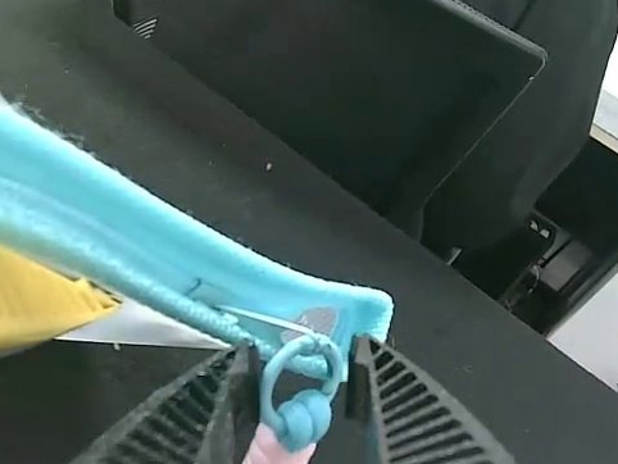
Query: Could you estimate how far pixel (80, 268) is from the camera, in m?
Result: About 0.127 m.
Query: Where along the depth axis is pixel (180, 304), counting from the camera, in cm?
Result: About 13.7 cm.
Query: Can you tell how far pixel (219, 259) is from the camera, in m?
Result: About 0.139 m.
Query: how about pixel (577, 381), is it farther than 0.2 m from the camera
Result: Yes.
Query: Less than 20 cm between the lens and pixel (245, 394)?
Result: Yes.
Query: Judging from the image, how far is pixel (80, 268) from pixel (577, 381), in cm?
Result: About 38.8 cm.
